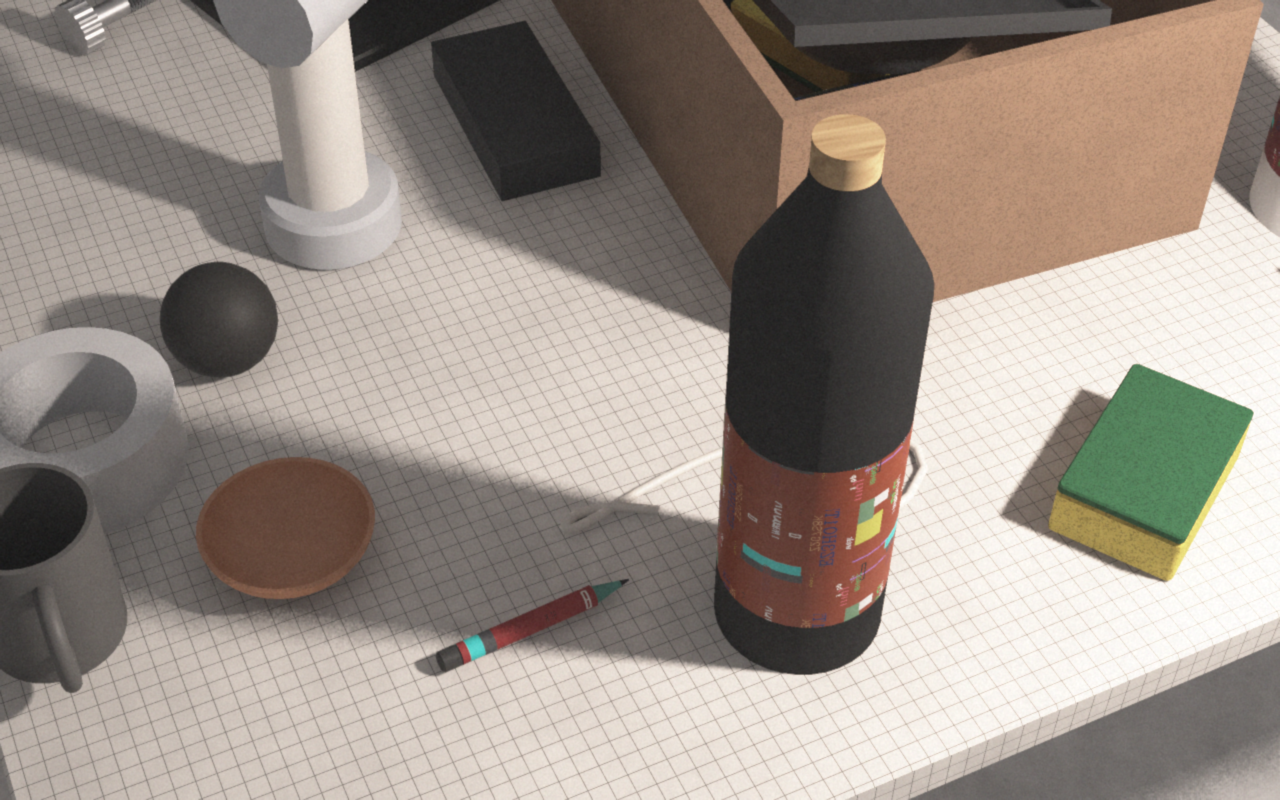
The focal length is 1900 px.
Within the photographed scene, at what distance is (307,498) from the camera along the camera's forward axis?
3.395 feet

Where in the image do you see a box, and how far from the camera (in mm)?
(516, 110), 1236 mm

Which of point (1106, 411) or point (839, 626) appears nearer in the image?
point (839, 626)

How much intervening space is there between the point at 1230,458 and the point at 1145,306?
158mm

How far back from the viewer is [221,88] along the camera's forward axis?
129.9 cm

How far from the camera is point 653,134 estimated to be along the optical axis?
48.28 inches

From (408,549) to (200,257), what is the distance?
276mm

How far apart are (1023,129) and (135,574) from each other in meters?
0.549

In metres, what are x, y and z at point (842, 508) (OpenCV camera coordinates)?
(0.093, 0.050, 0.872)

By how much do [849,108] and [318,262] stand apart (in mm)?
350

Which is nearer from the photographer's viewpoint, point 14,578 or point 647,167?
point 14,578

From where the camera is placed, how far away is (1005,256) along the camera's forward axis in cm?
115.2

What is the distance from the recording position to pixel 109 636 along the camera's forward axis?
0.963 m

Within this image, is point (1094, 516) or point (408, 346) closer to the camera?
point (1094, 516)

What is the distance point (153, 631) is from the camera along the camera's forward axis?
3.220 ft

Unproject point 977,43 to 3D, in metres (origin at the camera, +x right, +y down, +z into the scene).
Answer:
(0.237, -0.251, 1.336)

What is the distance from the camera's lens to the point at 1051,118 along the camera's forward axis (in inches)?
42.59

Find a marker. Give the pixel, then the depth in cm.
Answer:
(524,625), 97.2 cm

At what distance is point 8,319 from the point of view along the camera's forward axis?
1.141 meters
